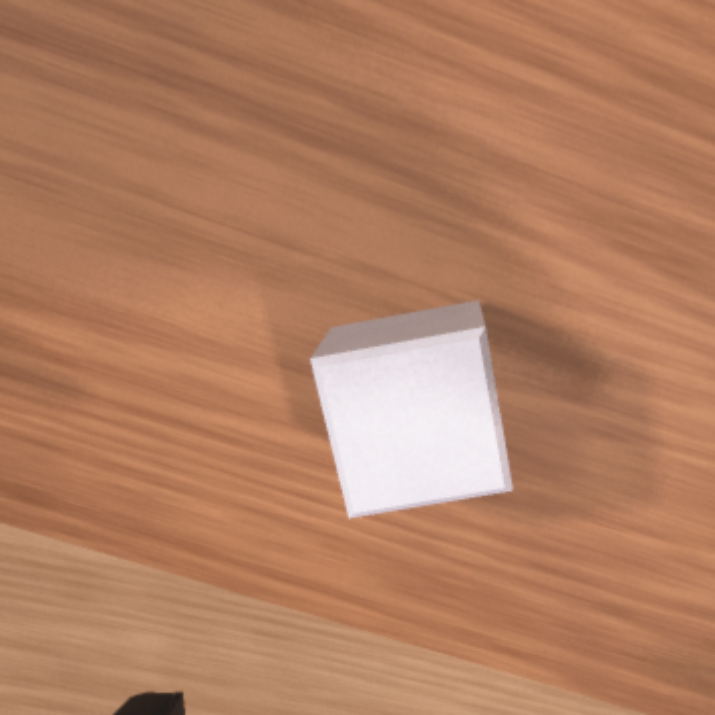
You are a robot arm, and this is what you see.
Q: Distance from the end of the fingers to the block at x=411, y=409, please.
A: Roughly 0.056 m
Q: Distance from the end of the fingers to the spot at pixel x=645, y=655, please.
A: Roughly 0.091 m
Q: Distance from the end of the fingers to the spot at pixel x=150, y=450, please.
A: Roughly 0.107 m
